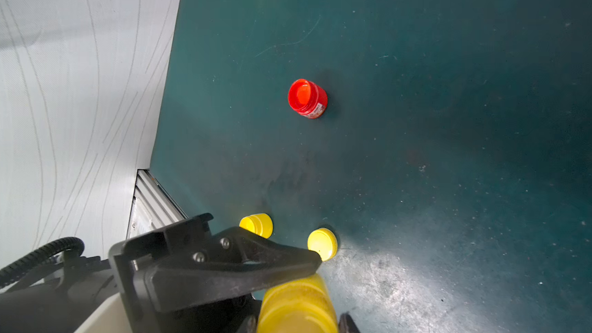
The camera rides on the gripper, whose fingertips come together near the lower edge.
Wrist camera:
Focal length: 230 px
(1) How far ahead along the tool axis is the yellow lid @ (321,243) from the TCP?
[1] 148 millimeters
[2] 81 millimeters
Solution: 1
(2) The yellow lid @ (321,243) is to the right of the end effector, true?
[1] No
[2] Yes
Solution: 2
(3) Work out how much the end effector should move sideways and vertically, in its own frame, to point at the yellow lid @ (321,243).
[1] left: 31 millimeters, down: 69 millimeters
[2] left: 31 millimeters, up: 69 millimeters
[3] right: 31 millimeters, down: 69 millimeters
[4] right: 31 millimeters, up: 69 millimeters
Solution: 3
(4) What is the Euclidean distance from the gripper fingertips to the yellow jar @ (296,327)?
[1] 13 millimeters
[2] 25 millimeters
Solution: 1
